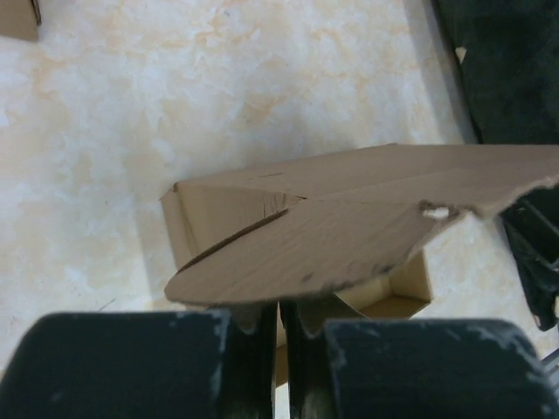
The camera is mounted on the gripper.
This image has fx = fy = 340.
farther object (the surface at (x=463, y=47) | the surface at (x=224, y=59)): the surface at (x=463, y=47)
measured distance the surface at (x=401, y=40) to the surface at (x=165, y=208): 16 inches
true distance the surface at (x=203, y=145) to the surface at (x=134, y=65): 4 inches
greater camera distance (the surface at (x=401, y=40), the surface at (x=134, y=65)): the surface at (x=401, y=40)
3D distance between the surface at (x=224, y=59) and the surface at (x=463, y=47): 14 inches
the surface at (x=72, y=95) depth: 12 inches
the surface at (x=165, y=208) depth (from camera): 13 inches
